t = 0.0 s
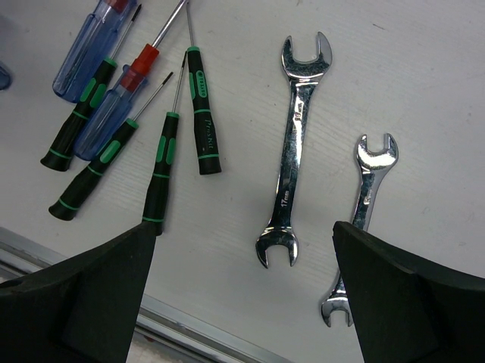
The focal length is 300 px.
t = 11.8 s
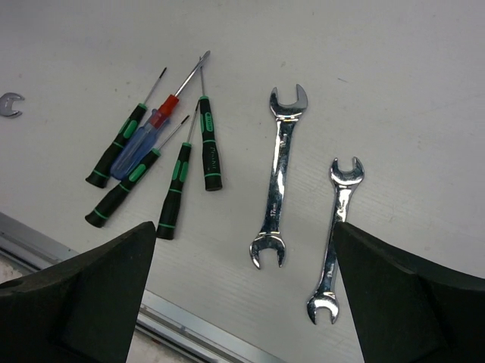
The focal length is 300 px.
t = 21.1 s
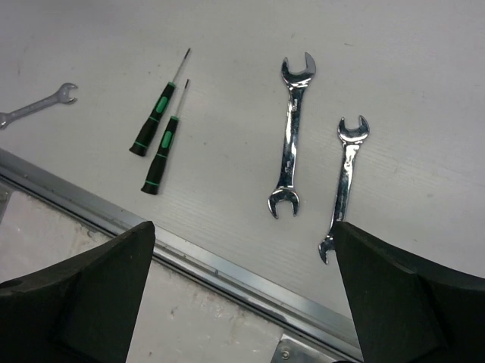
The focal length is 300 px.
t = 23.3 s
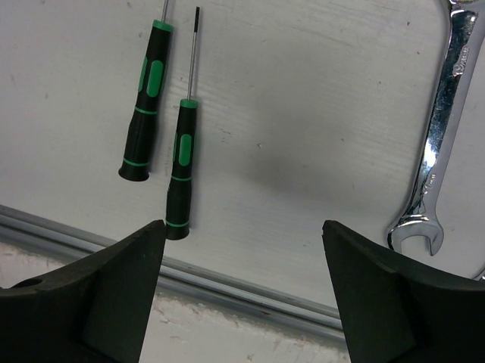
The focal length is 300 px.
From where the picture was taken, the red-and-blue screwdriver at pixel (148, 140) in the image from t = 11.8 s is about 304mm away.
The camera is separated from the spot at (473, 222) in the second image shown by 267mm.
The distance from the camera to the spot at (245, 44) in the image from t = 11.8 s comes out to 317mm.
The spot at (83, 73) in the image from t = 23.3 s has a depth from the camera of 185mm.
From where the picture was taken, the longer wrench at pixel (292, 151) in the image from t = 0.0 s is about 231mm away.
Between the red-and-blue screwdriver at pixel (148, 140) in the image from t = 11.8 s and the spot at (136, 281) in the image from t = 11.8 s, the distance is 204mm.
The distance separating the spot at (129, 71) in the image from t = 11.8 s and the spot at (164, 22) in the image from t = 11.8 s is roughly 69mm.
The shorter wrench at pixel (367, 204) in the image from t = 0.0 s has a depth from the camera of 229mm.
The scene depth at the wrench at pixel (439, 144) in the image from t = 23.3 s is 166mm.
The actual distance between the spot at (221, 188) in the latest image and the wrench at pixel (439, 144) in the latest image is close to 134mm.
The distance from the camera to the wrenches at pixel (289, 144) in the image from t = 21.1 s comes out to 328mm.
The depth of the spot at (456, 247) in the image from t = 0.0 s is 229mm.
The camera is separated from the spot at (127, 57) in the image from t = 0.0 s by 235mm.
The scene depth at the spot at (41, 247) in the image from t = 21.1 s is 397mm.
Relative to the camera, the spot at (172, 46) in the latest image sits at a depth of 169mm.
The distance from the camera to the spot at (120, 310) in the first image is 109mm.
